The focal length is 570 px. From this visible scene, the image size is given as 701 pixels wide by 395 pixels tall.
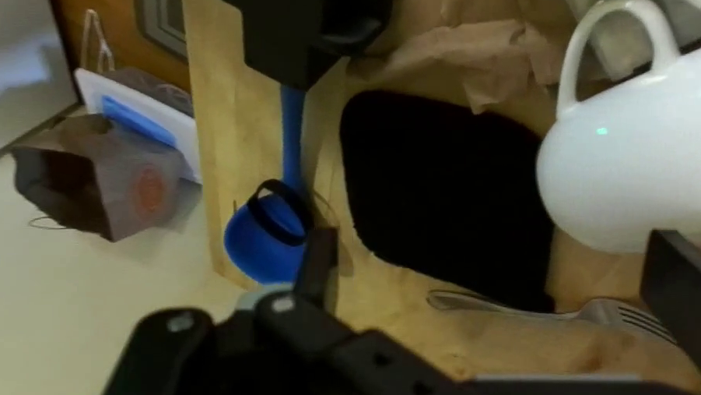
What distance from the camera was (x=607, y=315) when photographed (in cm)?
39.0

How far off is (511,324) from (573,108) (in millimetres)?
246

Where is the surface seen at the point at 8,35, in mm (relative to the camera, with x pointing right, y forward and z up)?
(-1277, 2206, 608)

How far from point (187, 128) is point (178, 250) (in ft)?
1.545

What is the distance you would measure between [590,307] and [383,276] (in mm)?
185

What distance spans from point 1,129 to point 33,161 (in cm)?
48.1

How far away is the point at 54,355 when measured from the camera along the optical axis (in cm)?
189.4

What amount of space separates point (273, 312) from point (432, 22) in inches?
9.67

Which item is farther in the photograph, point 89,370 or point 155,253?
point 155,253

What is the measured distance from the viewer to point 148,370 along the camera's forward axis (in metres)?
0.097

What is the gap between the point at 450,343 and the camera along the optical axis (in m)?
0.533

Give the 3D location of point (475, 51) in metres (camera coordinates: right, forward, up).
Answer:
(0.066, 0.295, 0.077)

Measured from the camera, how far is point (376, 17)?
323 millimetres

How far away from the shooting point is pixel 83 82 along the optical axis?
2.193m

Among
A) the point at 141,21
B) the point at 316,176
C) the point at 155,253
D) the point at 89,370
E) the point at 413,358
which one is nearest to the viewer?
the point at 413,358

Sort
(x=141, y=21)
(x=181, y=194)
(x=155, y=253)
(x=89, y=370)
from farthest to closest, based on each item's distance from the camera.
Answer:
(x=181, y=194)
(x=155, y=253)
(x=141, y=21)
(x=89, y=370)

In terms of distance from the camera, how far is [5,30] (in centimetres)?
218.5

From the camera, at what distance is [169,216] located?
228.3cm

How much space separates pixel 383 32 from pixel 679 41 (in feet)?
0.520

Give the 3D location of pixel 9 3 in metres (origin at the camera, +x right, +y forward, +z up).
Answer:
(-1.243, 2.151, 0.710)

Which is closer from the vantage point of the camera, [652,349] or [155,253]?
[652,349]

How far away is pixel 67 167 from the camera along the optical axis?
1.995 meters

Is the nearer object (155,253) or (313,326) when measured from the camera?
(313,326)
